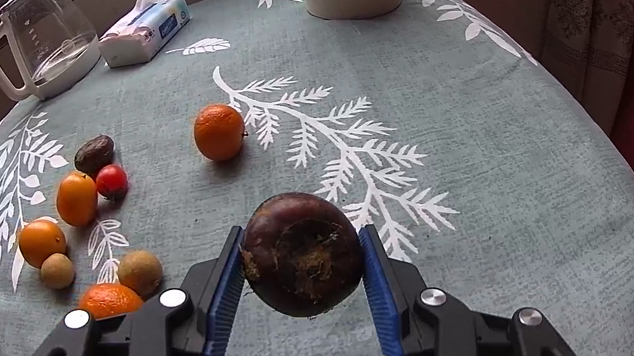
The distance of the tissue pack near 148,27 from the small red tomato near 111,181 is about 26.5 centimeters.
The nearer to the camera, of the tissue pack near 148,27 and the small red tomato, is the small red tomato.
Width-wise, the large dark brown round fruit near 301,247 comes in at 3.8 centimeters.
